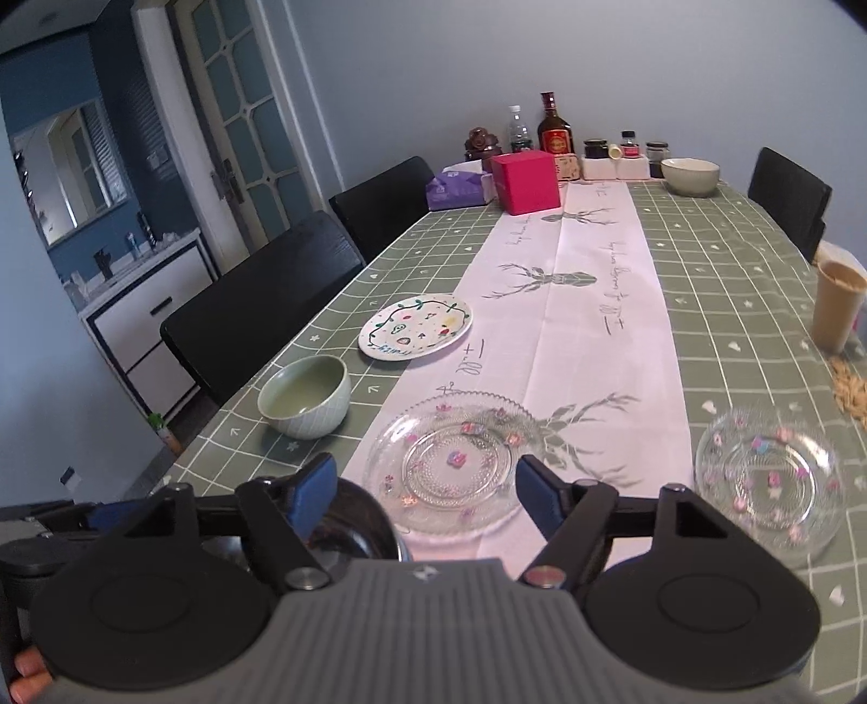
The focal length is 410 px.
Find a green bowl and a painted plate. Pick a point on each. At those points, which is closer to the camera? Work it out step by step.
Green bowl: at (305, 396), depth ~ 42.9 cm
Painted plate: at (416, 326), depth ~ 51.5 cm
Compare the depths: 42.9 < 51.5
Closer: green bowl
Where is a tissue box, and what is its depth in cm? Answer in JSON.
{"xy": [455, 190], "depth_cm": 90.1}
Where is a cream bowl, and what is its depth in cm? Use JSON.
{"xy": [691, 176], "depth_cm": 67.5}
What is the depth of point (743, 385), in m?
0.304
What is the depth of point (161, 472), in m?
1.496
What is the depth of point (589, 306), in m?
0.469
